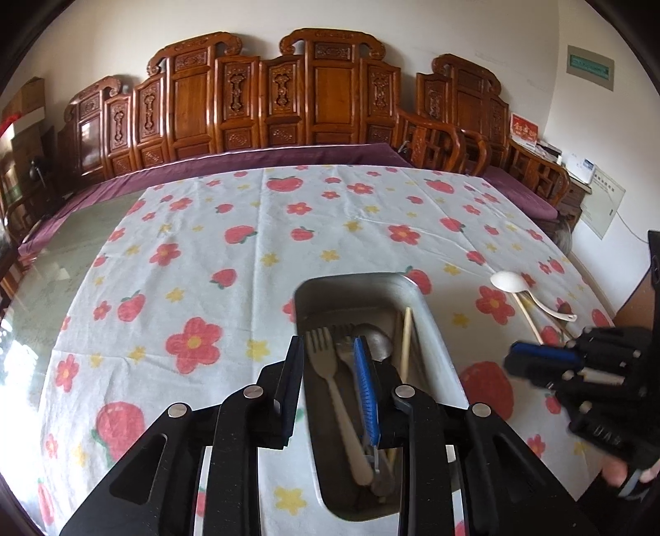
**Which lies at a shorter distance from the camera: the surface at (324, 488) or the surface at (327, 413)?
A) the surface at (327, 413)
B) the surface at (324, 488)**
B

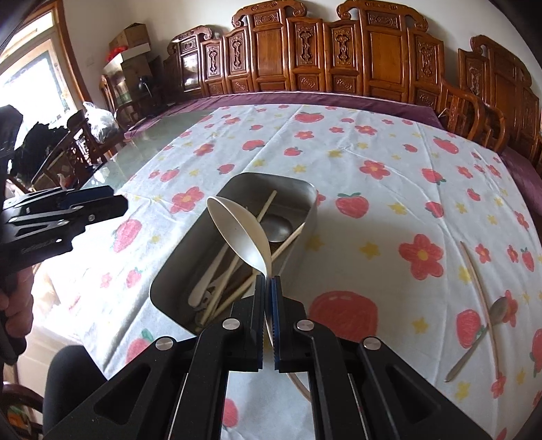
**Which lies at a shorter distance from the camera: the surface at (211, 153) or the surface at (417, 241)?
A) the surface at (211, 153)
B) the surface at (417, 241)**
B

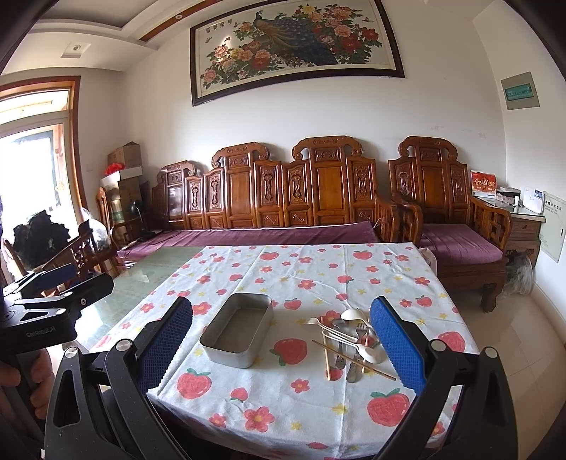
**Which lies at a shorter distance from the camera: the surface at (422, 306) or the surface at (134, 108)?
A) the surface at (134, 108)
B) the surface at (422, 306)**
B

